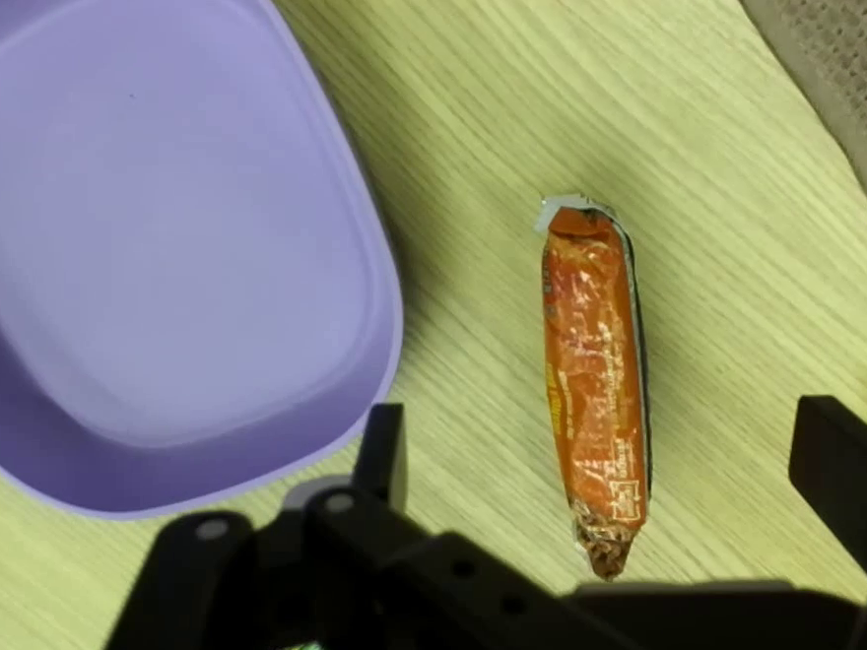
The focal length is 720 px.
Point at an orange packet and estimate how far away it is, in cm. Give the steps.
Location: (596, 356)
Endpoints: (546, 390), (645, 384)
Size in pixels = sqrt((645 - 546)^2 + (390 - 384)^2) = 99 px
Actual size ≈ 3.0 cm
Depth = focal length * actual size / size in pixels = 720 * 3.0 / 99 = 21.8 cm
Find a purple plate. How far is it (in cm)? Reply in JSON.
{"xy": [114, 244], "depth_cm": 26.2}
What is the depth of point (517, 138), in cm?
23.2
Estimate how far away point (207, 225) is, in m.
0.255
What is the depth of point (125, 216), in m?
0.258
